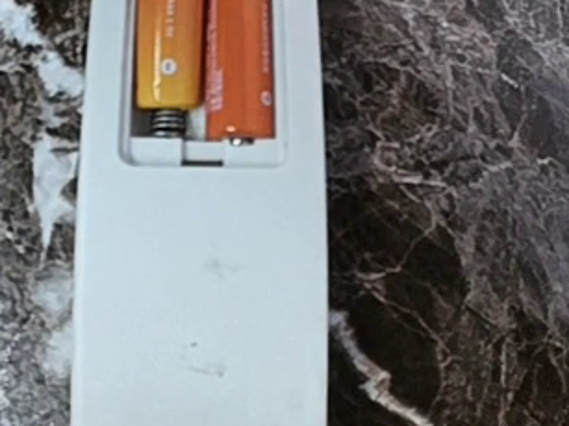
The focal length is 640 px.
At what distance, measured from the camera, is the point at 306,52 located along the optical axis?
94 millimetres

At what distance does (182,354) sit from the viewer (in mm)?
83

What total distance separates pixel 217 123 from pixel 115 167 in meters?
0.016

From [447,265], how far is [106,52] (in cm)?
6.9

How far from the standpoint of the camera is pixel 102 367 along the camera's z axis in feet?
0.266

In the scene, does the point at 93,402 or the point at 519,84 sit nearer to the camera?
the point at 93,402

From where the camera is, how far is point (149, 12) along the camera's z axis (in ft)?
0.299

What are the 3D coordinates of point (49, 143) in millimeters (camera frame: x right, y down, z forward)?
(-43, -12, 110)

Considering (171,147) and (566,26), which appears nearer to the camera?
(171,147)

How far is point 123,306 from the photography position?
83mm

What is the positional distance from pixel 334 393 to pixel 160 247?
0.042 meters

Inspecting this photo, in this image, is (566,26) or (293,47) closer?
(293,47)

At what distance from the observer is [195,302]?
0.084 meters

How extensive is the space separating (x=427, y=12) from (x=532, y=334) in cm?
6.5

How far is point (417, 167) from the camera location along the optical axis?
0.377 feet

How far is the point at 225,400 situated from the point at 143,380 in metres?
0.011

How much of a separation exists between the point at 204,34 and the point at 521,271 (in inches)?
2.78

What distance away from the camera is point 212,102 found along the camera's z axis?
0.092 metres

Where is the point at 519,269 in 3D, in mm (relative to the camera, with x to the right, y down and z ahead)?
(44, 11, 113)

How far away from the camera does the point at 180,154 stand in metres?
0.090

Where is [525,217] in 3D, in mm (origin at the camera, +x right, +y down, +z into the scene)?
(46, 1, 115)
